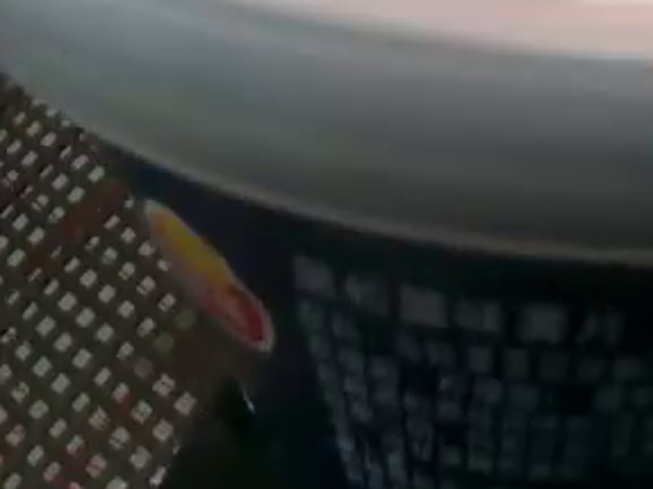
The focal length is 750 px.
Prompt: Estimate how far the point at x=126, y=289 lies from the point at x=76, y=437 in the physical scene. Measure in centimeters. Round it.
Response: 5 centimetres

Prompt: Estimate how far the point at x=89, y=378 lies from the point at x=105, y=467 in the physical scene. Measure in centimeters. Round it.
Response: 3 centimetres

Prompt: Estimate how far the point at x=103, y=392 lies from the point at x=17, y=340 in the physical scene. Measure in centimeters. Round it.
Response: 4 centimetres

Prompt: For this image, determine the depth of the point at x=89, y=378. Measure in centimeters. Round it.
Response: 26 centimetres

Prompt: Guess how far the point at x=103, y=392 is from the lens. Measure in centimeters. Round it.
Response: 26 centimetres

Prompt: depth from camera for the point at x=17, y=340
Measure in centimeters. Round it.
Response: 28 centimetres

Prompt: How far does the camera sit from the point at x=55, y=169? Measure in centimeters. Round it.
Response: 30 centimetres

